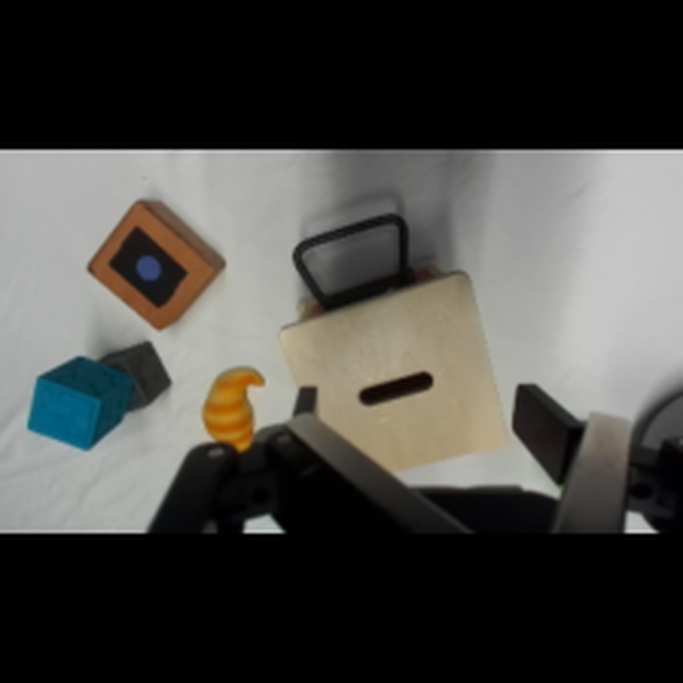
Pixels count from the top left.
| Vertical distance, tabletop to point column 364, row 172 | 0.0 inches. |
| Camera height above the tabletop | 15.3 inches. |
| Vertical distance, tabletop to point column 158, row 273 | 1.4 inches. |
